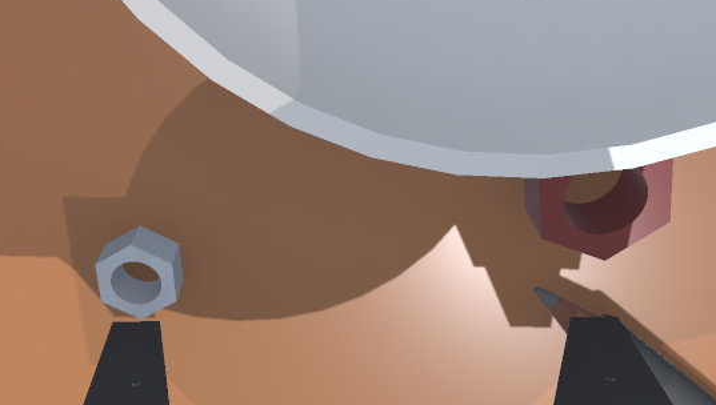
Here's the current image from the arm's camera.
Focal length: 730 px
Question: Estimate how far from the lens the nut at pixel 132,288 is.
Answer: 0.125 meters

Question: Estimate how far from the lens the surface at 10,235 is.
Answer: 0.123 meters

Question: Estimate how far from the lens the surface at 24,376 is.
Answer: 0.137 meters

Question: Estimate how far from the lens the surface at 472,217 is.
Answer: 0.125 meters

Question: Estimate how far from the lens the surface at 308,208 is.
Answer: 0.123 meters

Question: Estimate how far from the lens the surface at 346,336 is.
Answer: 0.135 meters

